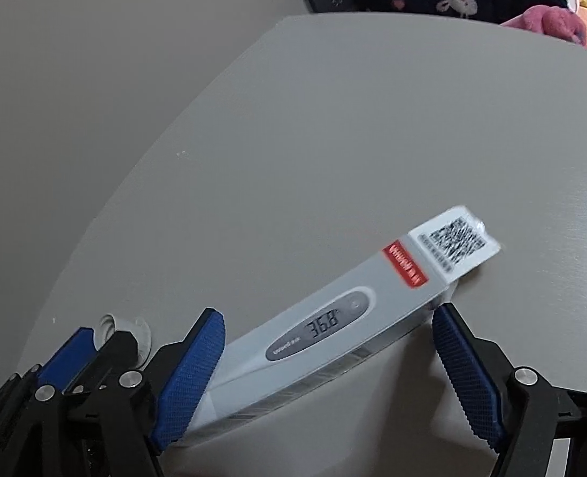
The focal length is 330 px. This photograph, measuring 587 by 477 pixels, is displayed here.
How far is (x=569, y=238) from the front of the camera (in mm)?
104

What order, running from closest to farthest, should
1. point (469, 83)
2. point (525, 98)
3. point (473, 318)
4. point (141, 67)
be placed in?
point (473, 318) → point (525, 98) → point (469, 83) → point (141, 67)

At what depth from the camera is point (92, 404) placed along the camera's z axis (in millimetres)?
69

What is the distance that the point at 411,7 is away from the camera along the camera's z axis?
1.013 feet

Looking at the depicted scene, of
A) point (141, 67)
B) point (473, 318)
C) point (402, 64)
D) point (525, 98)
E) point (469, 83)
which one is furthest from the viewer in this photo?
point (141, 67)

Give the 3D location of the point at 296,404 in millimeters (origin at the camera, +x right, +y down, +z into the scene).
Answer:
(0, 70, 126)

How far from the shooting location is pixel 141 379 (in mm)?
75

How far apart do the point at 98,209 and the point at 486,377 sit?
325mm

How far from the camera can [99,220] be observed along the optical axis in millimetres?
273

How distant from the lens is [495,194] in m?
0.130

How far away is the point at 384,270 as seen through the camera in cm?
11.0

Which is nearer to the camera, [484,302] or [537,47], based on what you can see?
[484,302]

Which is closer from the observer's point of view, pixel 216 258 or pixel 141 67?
pixel 216 258

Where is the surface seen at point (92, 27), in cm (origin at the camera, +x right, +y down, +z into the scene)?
(-17.7, -17.4, 19.6)

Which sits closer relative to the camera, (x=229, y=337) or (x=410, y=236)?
(x=410, y=236)

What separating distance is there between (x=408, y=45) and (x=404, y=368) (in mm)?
224

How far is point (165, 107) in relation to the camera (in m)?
0.287

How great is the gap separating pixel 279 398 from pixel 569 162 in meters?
0.174

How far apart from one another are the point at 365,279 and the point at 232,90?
237 millimetres

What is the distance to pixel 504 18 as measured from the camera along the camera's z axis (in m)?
0.254

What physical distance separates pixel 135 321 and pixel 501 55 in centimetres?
30.2

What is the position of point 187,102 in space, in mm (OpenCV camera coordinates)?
(-110, -136, 301)

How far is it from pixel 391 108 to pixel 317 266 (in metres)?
0.107
